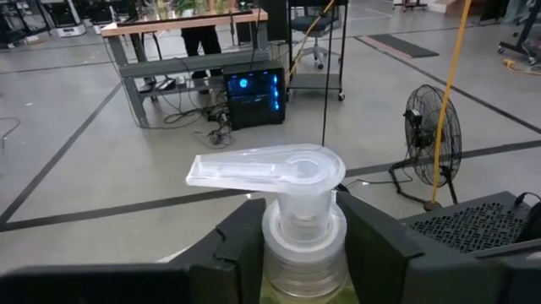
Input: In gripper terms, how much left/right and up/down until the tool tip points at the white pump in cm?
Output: left 0.3; up 2.5
